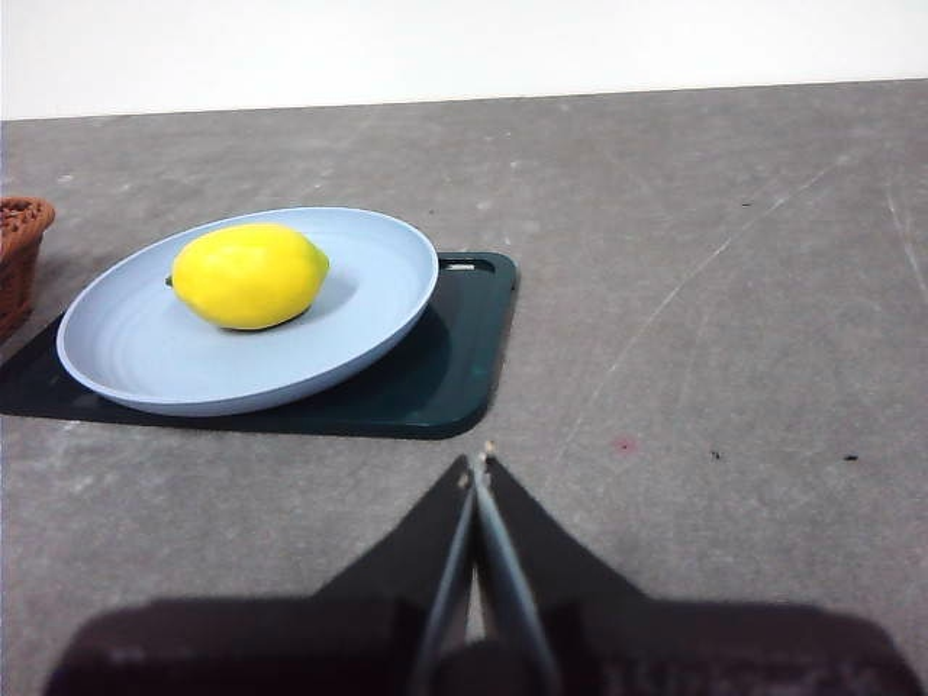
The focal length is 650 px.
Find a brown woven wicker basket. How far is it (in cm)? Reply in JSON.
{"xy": [26, 216], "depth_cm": 38.3}
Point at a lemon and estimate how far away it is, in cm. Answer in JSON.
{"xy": [255, 274], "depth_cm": 33.1}
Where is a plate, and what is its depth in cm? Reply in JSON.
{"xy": [134, 344], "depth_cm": 35.5}
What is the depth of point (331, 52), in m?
0.712
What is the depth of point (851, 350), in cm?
31.8
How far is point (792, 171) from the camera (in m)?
0.489
